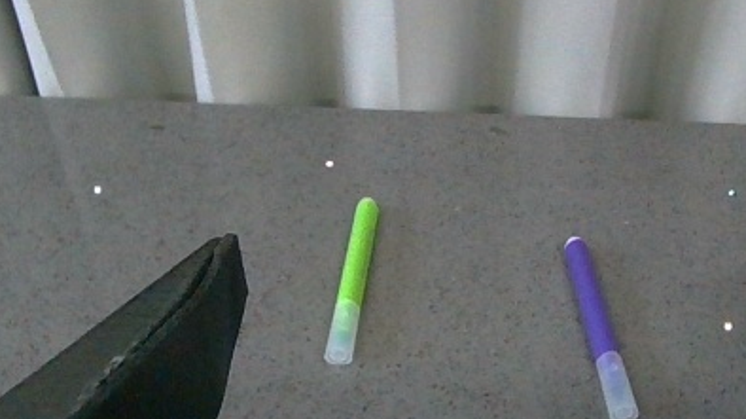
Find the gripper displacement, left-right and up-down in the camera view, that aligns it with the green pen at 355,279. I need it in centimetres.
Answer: left 8.1, then down 25.7
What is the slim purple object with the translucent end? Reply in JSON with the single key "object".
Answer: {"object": "felt-tip pen"}
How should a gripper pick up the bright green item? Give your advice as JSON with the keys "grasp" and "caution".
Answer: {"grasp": "Close the jaws across its narrow width, near the middle of its length", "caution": "Squeeze gently, as it is round and could roll or slip"}
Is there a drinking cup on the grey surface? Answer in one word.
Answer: No
